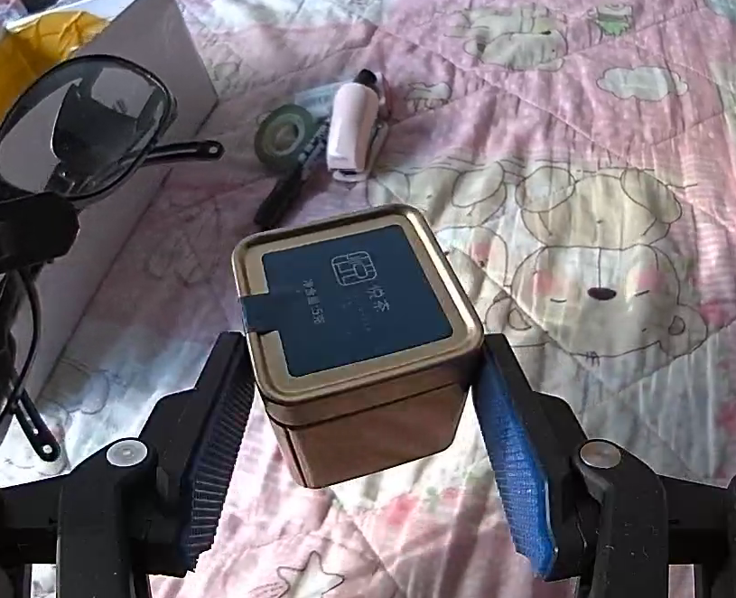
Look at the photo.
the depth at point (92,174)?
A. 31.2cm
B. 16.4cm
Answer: B
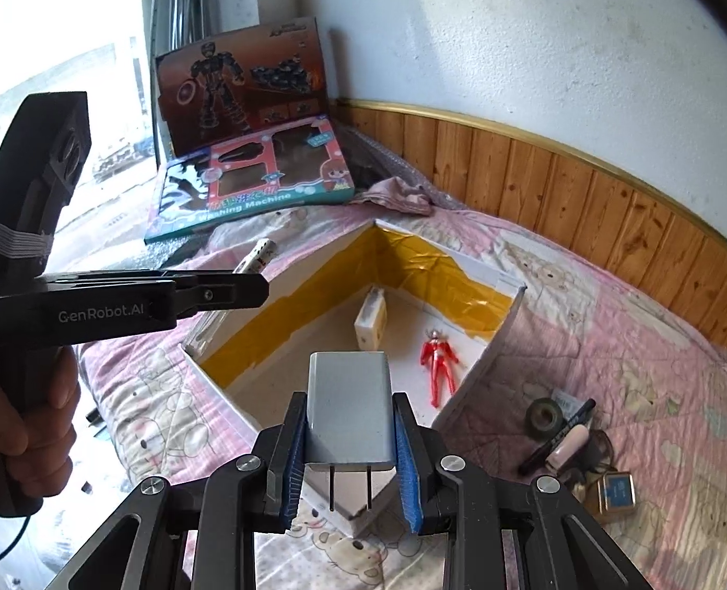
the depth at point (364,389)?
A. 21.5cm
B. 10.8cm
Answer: B
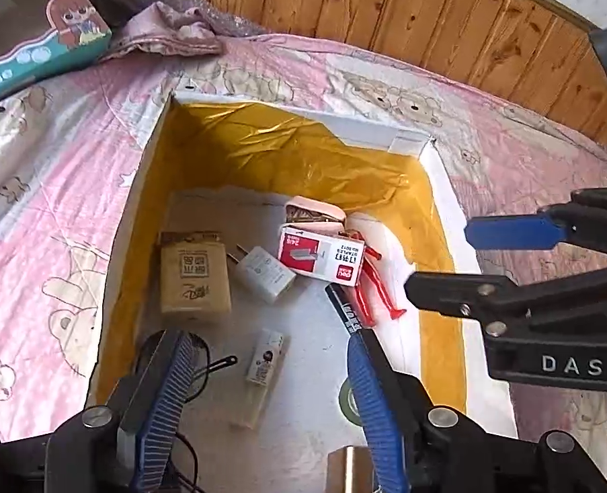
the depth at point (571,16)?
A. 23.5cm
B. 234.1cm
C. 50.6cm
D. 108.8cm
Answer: C
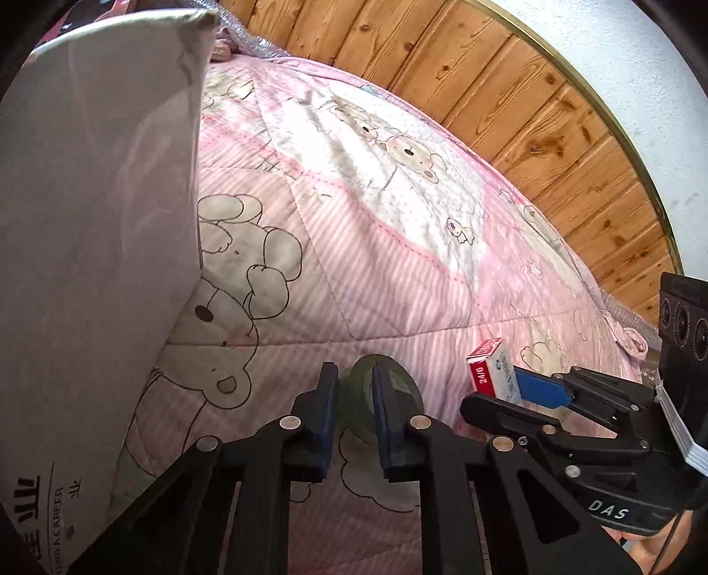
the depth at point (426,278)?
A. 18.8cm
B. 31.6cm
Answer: A
